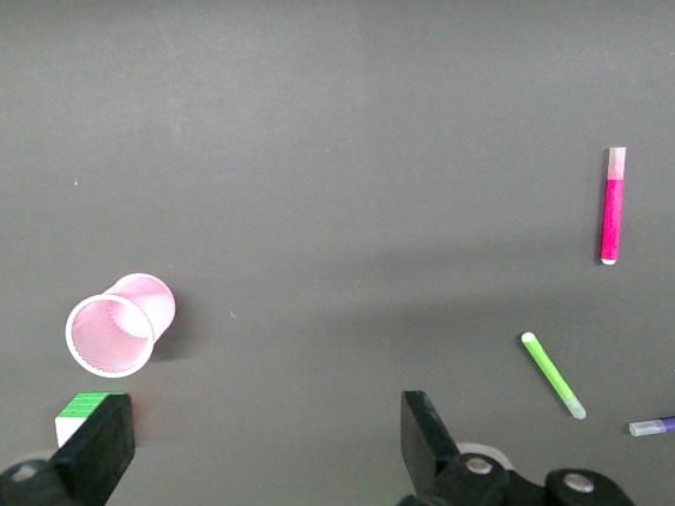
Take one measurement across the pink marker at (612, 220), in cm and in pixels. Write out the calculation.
Physical span: about 13.1 cm
Endpoints: (609, 264), (617, 148)
Span in the image = sqrt((617 - 609)^2 + (264 - 148)^2) = 116 px
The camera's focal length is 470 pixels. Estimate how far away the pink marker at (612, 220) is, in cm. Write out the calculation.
Distance = focal length * physical span / span in the image = 470 * 13.1 / 116 = 53.1 cm
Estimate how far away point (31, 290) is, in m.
0.567
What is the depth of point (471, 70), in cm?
50.0
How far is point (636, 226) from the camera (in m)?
0.528
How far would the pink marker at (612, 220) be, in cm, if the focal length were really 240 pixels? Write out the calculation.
Distance = focal length * physical span / span in the image = 240 * 13.1 / 116 = 27.1 cm
